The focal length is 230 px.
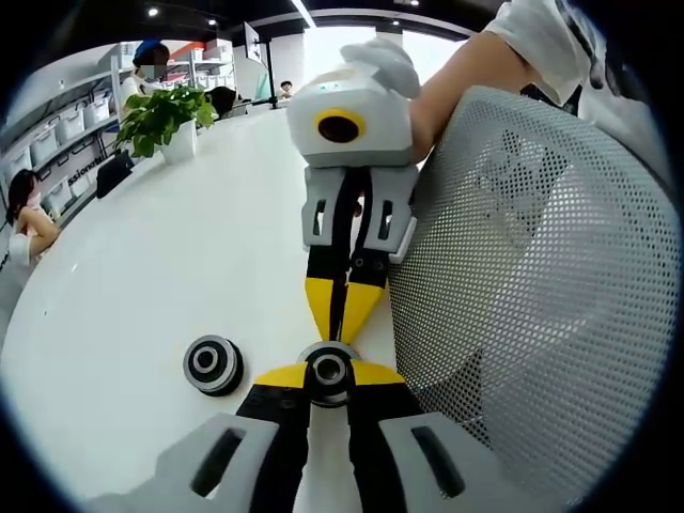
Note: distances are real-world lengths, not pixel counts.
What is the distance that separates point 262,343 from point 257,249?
109 millimetres

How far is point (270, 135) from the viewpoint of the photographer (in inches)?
25.28

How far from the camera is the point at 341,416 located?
4.56 inches

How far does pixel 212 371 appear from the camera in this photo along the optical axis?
11.6 cm

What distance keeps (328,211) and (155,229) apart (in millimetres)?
316

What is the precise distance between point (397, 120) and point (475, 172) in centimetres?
9.8

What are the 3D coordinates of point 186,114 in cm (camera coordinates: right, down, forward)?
(-47.4, -45.2, 47.6)

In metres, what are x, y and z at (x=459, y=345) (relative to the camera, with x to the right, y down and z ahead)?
(0.082, 0.058, 0.131)

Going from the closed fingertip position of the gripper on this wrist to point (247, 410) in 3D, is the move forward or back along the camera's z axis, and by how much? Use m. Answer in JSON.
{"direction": "back", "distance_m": 0.051}

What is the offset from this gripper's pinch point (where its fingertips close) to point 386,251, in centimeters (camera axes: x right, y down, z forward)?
(2.7, -6.4, 2.8)

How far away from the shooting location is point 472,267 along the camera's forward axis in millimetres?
143

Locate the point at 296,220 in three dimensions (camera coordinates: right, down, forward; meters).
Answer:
(-0.050, -0.047, 0.263)

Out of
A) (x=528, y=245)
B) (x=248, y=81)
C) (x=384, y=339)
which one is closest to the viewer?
(x=528, y=245)

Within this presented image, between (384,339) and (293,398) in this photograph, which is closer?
(293,398)

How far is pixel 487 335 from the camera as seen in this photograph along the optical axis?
0.378 ft

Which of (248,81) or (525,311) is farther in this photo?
(248,81)

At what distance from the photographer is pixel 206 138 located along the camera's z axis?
817 millimetres

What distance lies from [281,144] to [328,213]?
1.601 ft

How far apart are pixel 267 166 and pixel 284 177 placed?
3.41 inches

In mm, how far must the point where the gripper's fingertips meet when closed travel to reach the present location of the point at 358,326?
36

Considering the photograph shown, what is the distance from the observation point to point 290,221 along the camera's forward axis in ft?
0.860

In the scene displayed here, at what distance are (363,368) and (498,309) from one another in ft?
0.301

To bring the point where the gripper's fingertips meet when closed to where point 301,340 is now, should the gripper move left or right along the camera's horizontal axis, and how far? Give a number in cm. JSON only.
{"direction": "left", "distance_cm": 3.0}

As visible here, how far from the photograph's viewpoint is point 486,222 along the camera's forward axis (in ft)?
0.453

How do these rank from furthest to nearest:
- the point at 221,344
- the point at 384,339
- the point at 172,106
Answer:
1. the point at 172,106
2. the point at 384,339
3. the point at 221,344

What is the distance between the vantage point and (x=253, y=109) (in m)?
1.560
